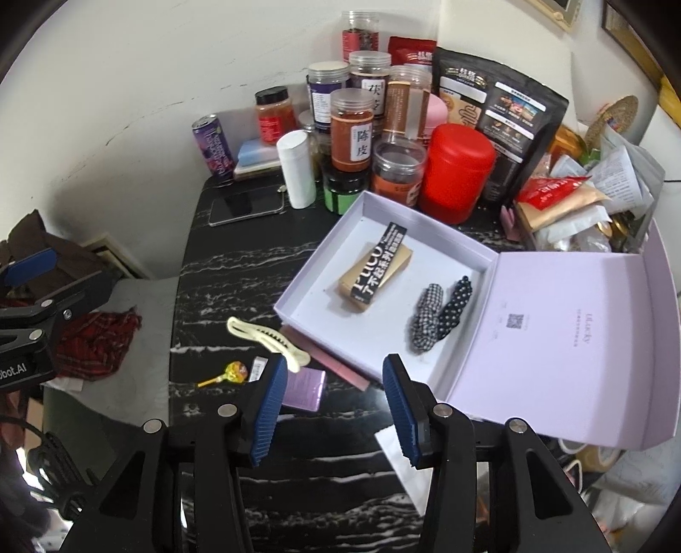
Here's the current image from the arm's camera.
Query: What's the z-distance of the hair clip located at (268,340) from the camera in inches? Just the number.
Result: 12.3
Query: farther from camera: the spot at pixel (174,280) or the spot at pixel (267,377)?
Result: spot at pixel (174,280)
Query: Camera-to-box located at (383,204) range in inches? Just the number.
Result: 14.7
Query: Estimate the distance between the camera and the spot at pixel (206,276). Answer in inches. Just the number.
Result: 15.2
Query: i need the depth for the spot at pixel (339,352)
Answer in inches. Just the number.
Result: 11.3
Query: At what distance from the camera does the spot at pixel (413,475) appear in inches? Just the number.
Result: 9.8
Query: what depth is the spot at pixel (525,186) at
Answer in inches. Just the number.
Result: 13.3
